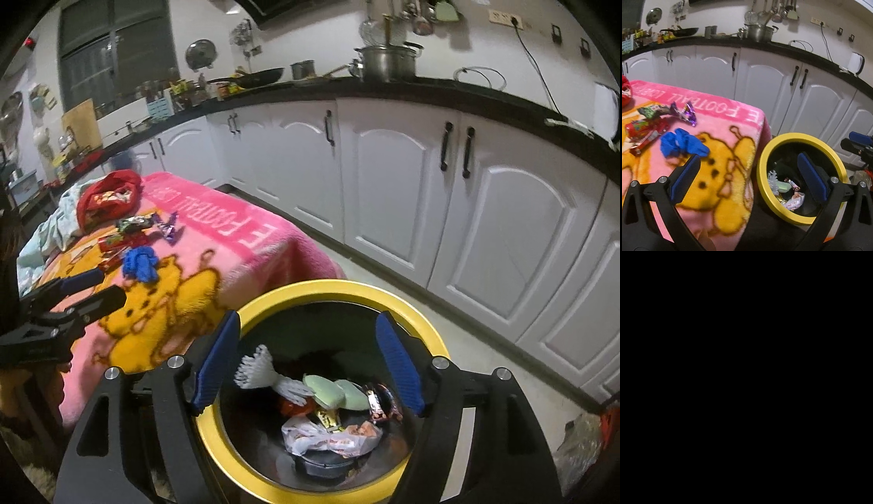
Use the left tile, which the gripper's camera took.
closer to camera (the crumpled blue glove seen at [140, 264] vs the red cloth bag seen at [109, 193]) ... The crumpled blue glove.
closer to camera (the spot at pixel [478, 281] vs the yellow-rimmed black trash bin seen at [349, 288]) ... The yellow-rimmed black trash bin seen at [349, 288].
closer to camera (the spot at pixel [253, 287] vs the spot at pixel [221, 83]) ... The spot at pixel [253, 287].
